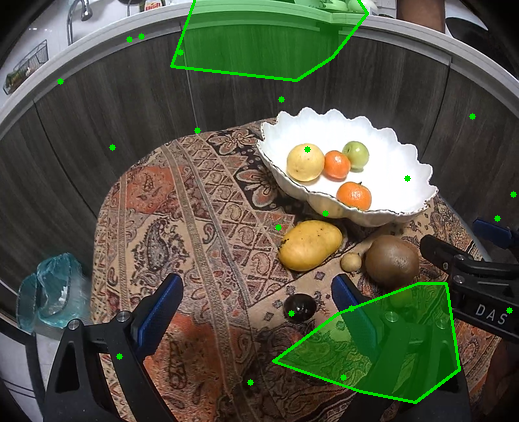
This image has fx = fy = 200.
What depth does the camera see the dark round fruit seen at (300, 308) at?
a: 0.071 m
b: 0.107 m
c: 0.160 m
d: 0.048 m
c: 0.160 m
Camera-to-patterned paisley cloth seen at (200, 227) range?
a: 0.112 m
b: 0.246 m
b: 0.246 m
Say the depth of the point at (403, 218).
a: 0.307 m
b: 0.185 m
b: 0.185 m
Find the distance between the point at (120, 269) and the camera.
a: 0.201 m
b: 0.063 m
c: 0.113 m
a: 0.201 m
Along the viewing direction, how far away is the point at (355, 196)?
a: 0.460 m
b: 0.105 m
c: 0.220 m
c: 0.220 m
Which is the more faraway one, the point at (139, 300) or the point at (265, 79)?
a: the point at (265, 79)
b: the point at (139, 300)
a: the point at (265, 79)
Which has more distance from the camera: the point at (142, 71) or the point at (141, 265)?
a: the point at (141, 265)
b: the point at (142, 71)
b: the point at (142, 71)
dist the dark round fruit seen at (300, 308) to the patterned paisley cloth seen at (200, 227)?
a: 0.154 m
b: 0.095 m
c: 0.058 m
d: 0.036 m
a: 0.154 m
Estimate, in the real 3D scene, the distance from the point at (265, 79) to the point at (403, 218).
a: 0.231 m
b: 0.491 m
b: 0.491 m
